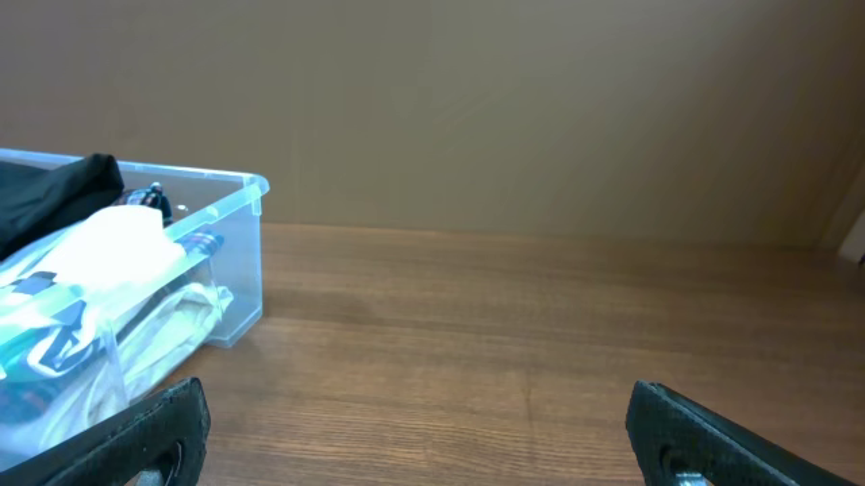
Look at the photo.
(1) From the wrist camera, does the black garment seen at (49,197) show up left or right of the gripper?
Solution: Left.
(2) Distance between end-effector fingertips and the container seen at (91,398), in cm?
Solution: 29.7 cm.
(3) What is the distance between the camera and the black garment, in cm?
Solution: 34.7 cm.
